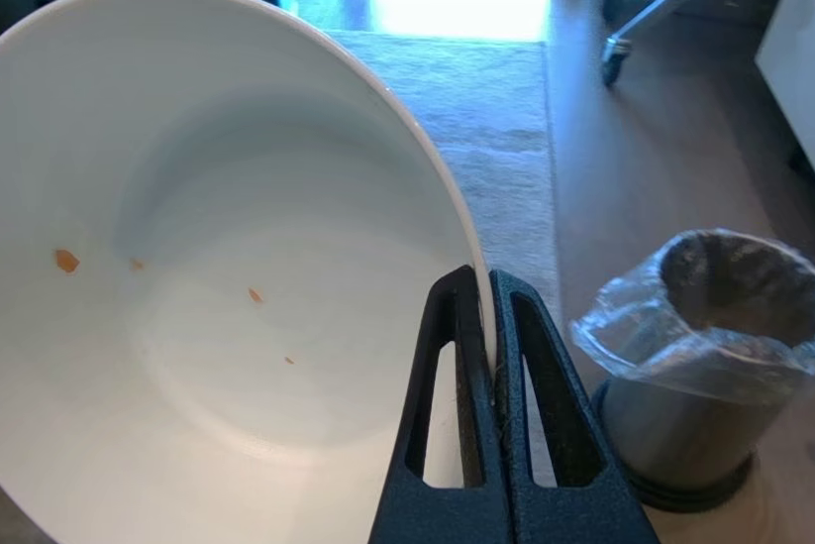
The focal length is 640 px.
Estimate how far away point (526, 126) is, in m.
1.428
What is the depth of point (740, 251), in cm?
76.0
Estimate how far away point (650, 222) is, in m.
1.245
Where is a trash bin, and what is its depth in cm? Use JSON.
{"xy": [718, 368], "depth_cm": 64.1}
